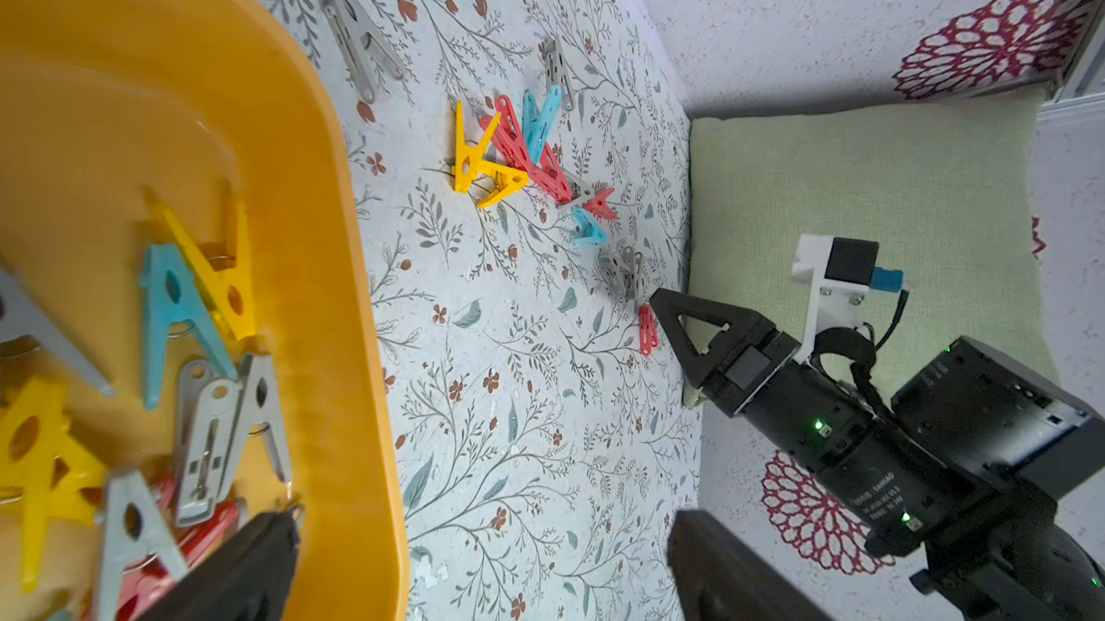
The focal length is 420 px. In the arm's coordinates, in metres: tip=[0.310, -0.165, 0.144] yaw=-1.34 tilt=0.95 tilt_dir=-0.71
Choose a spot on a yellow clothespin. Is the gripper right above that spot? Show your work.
Yellow clothespin: at (28, 438)
Going straight down, the gripper lands at: (268, 431)
Offset right in the image ≈ -0.070 m
Offset up in the image ≈ 0.013 m
Image right, in the arm's axes = (cos(yaw), sin(yaw)) = (cos(-1.34), sin(-1.34)) = (0.229, -0.973)
Image up, in the arm's axes = (-sin(yaw), cos(yaw)) = (0.973, 0.229)
Move = offset right * image right + offset up * image up = -0.070 * (0.229, -0.973) + 0.013 * (0.973, 0.229) = (-0.003, 0.071) m
New position = tip + move = (0.310, -0.165) + (-0.003, 0.071) = (0.307, -0.094) m
Distance to move = sqrt((-0.003)^2 + 0.071^2) = 0.071 m
Lined up (within 0.02 m)? 0.071 >= 0.02, so no
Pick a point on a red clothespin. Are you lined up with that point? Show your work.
Red clothespin: at (149, 582)
Going straight down, the gripper lands at: (268, 431)
Offset right in the image ≈ -0.040 m
Offset up in the image ≈ -0.043 m
Image right, in the arm's axes = (cos(yaw), sin(yaw)) = (cos(-1.34), sin(-1.34)) = (0.229, -0.973)
Image up, in the arm's axes = (-sin(yaw), cos(yaw)) = (0.973, 0.229)
Move = offset right * image right + offset up * image up = -0.040 * (0.229, -0.973) + (-0.043) * (0.973, 0.229) = (-0.051, 0.029) m
New position = tip + move = (0.310, -0.165) + (-0.051, 0.029) = (0.259, -0.136) m
Distance to move = sqrt((-0.051)^2 + 0.029^2) = 0.059 m
Lined up (within 0.02 m)? 0.059 >= 0.02, so no
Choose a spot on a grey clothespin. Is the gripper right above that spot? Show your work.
Grey clothespin: at (366, 47)
Going straight down, the gripper lands at: (268, 431)
Offset right in the image ≈ 0.051 m
Offset up in the image ≈ 0.184 m
Image right, in the arm's axes = (cos(yaw), sin(yaw)) = (cos(-1.34), sin(-1.34)) = (0.229, -0.973)
Image up, in the arm's axes = (-sin(yaw), cos(yaw)) = (0.973, 0.229)
Move = offset right * image right + offset up * image up = 0.051 * (0.229, -0.973) + 0.184 * (0.973, 0.229) = (0.191, -0.007) m
New position = tip + move = (0.310, -0.165) + (0.191, -0.007) = (0.501, -0.172) m
Distance to move = sqrt(0.191^2 + (-0.007)^2) = 0.191 m
Lined up (within 0.02 m)? 0.191 >= 0.02, so no
